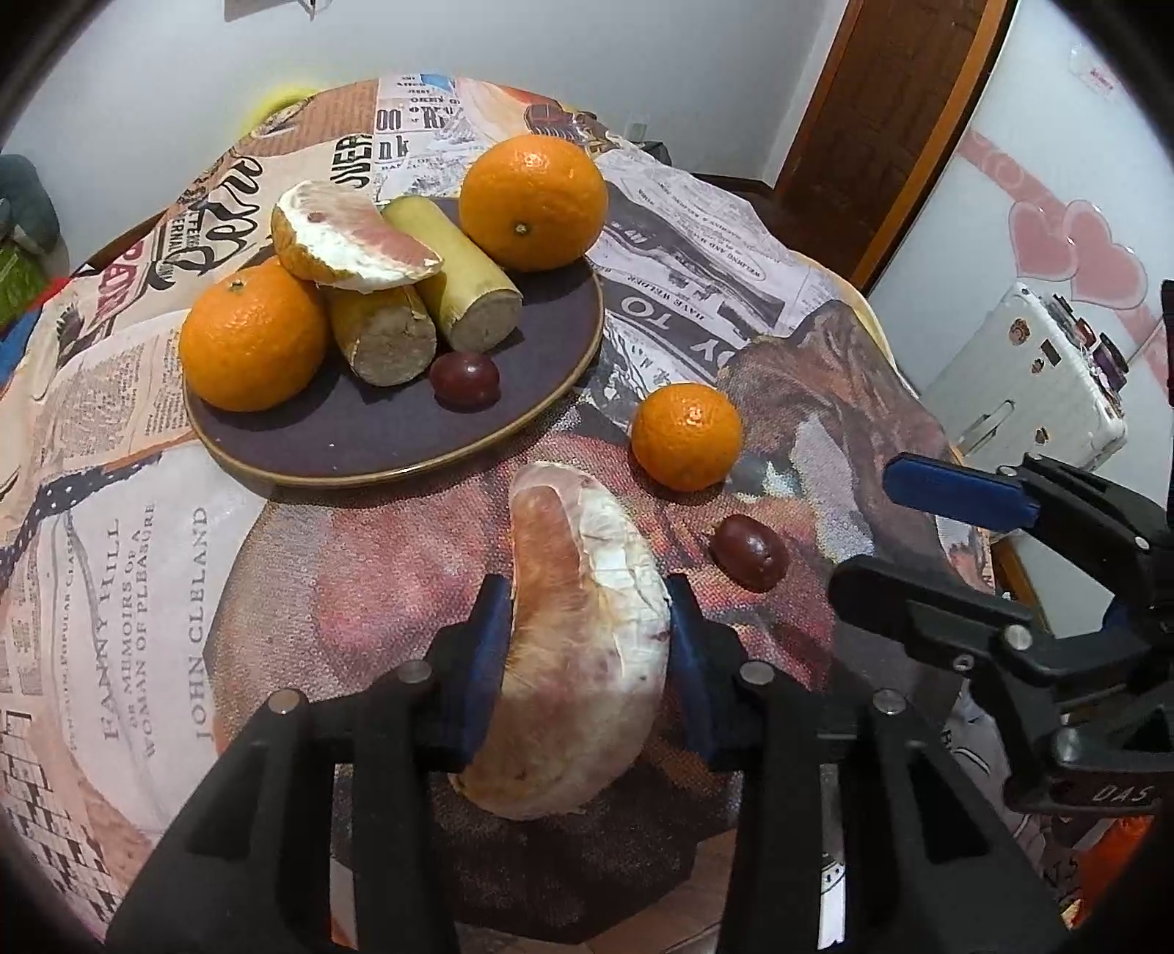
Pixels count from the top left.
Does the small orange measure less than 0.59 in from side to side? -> no
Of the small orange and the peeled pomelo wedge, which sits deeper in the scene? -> the small orange
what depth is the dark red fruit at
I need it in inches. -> 5.9 in
